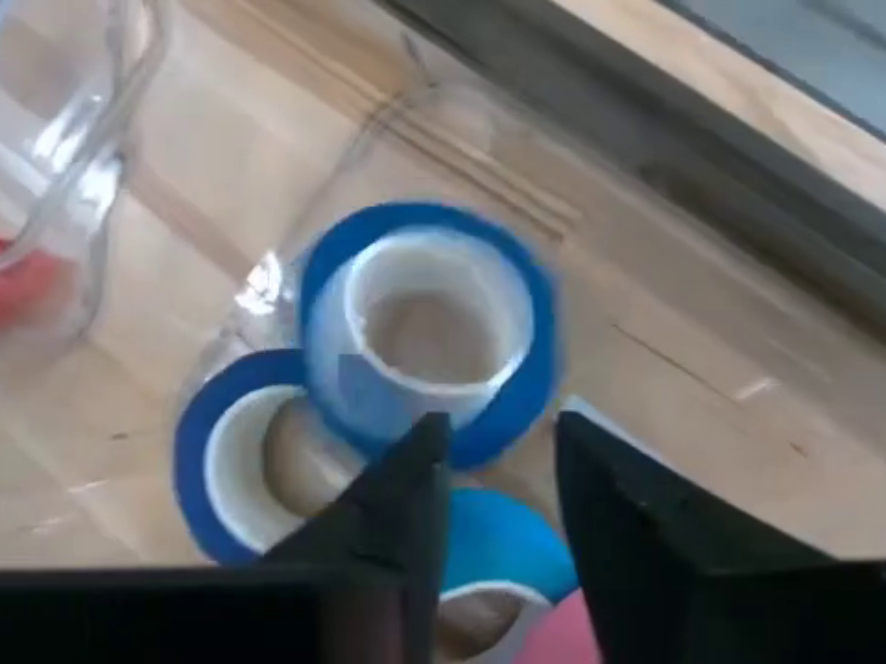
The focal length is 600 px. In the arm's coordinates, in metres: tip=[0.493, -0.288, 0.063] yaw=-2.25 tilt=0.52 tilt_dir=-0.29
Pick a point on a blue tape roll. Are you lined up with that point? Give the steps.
Blue tape roll: pixel (427, 342)
Spot straight below the gripper: (524, 429)
Error right in the picture ≈ -0.030 m
Error up in the picture ≈ 0.023 m
Picture right, in the arm's axes = (cos(yaw), sin(yaw)) = (cos(-2.25), sin(-2.25)) = (-0.628, -0.778)
Picture up, in the arm's axes = (-sin(yaw), cos(yaw)) = (0.778, -0.628)
Move = error right * picture right + error up * picture up = -0.030 * (-0.628, -0.778) + 0.023 * (0.778, -0.628) = (0.037, 0.009) m
Goal = tip + move = (0.493, -0.288) + (0.037, 0.009) = (0.530, -0.279) m
Length of the move = sqrt(0.037^2 + 0.009^2) = 0.038 m
Lined up (within 0.02 m)? 0.038 >= 0.02, so no
